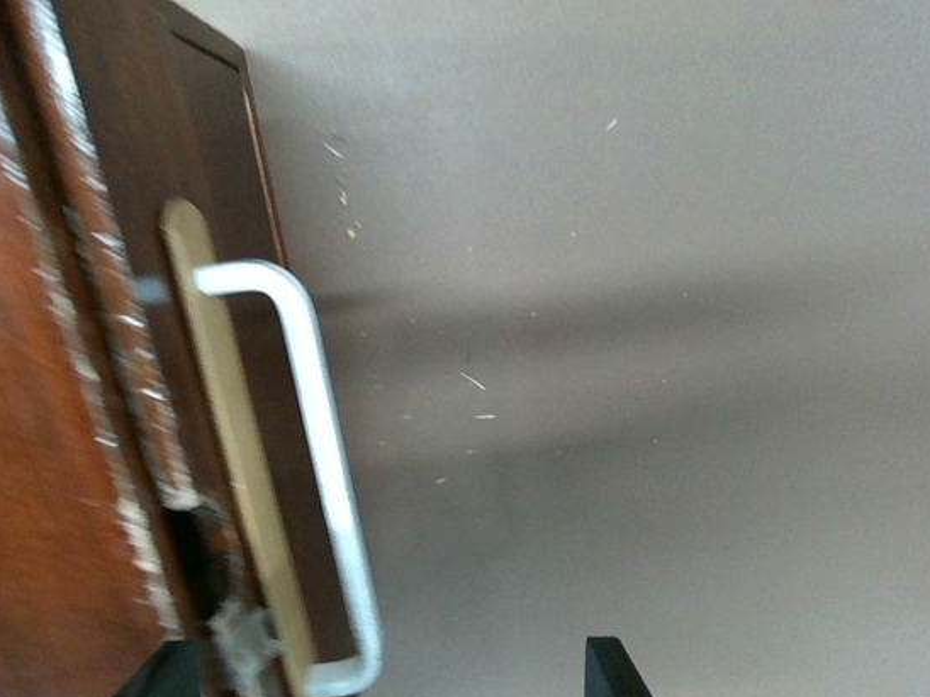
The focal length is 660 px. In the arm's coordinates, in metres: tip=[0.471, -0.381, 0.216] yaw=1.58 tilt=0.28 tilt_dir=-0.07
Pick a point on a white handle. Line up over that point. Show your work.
White handle: at (331, 679)
Going straight down, the gripper lands at: (425, 381)
Error right in the picture ~ -0.030 m
Error up in the picture ~ -0.057 m
Picture right, in the arm's axes = (cos(yaw), sin(yaw)) = (cos(1.58), sin(1.58)) = (-0.009, 1.000)
Picture up, in the arm's axes = (-sin(yaw), cos(yaw)) = (-1.000, -0.009)
Move = error right * picture right + error up * picture up = -0.030 * (-0.009, 1.000) + (-0.057) * (-1.000, -0.009) = (0.057, -0.029) m
Target = tip + move = (0.471, -0.381) + (0.057, -0.029) = (0.528, -0.410) m
Distance to move = sqrt(0.057**2 + (-0.029)**2) = 0.064 m
Lined up to begin with (within 0.02 m)? 0.064 >= 0.02, so no
